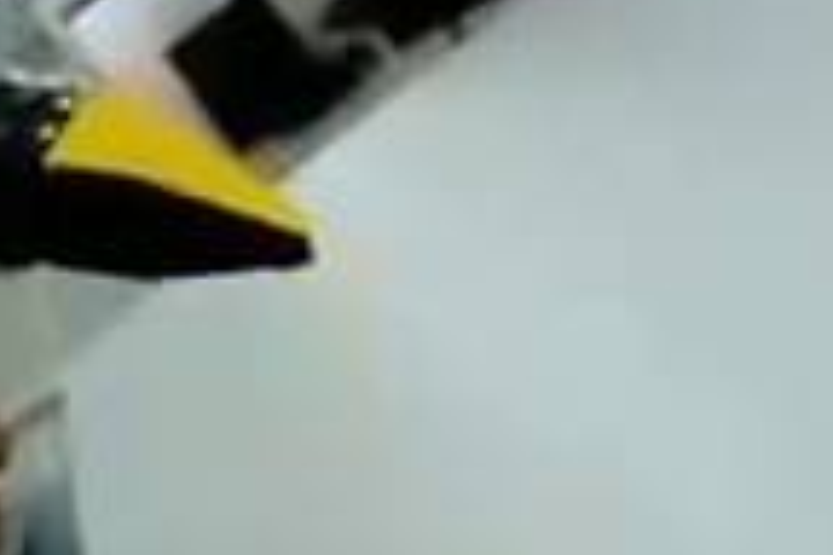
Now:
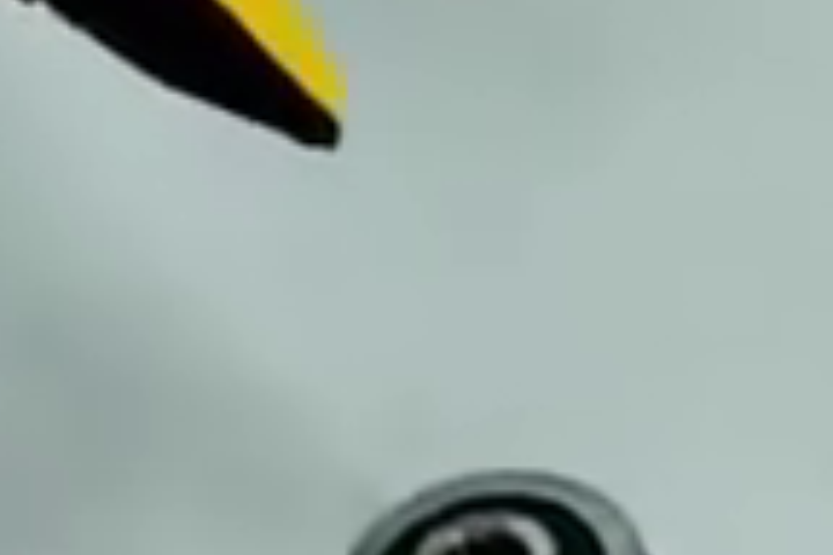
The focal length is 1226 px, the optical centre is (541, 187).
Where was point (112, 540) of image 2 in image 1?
out of view
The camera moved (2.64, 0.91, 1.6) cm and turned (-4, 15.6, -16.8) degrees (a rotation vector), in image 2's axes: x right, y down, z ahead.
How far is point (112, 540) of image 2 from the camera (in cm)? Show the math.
Match in image 1: out of view, so can't triangulate
Estimated depth ≈ 19.3 cm
